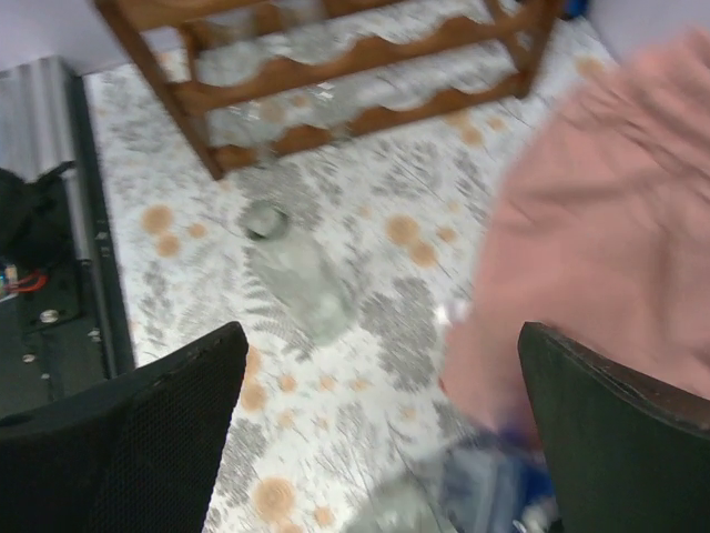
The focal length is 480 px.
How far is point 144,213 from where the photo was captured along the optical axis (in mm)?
619

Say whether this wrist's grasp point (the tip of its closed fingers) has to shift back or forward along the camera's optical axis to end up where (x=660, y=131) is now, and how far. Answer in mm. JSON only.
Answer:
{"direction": "forward", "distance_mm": 32}

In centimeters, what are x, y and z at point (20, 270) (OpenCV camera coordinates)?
(-38.5, 0.5, 57.6)

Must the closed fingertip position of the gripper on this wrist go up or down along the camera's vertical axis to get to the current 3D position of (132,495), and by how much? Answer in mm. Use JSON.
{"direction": "down", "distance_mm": 20}

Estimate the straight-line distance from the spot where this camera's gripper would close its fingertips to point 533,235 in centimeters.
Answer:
13.9

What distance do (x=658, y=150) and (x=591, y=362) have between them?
130 mm

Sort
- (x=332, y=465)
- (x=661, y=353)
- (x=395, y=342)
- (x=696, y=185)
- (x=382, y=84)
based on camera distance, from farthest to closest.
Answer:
(x=382, y=84)
(x=395, y=342)
(x=332, y=465)
(x=661, y=353)
(x=696, y=185)

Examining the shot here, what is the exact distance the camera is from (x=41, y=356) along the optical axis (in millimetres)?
561

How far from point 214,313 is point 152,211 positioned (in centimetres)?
16.3

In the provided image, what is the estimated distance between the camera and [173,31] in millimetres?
717

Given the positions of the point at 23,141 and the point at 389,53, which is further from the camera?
the point at 23,141

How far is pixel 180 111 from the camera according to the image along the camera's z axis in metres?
0.501

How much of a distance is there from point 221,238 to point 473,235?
0.306 meters

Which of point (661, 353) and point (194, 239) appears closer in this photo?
point (661, 353)

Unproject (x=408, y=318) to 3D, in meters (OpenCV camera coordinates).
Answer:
(0.062, 0.059, 0.545)

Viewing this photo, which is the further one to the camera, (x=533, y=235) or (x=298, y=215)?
(x=298, y=215)

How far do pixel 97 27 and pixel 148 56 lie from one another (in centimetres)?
34.8

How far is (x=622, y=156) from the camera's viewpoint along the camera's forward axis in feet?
0.644

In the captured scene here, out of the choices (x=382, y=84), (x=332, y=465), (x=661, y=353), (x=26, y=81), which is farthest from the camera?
(x=26, y=81)

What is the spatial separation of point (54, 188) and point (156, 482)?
0.656 m

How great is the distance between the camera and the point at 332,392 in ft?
1.718

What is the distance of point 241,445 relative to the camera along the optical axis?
514 mm

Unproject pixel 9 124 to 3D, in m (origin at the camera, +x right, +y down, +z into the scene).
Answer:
(-0.468, -0.192, 0.680)

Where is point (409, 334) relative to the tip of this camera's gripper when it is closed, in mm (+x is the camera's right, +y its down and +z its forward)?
(53, 57, 389)

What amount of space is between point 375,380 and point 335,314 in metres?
0.084

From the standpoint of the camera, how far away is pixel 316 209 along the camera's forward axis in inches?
23.66

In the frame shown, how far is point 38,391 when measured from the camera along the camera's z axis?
54.7cm
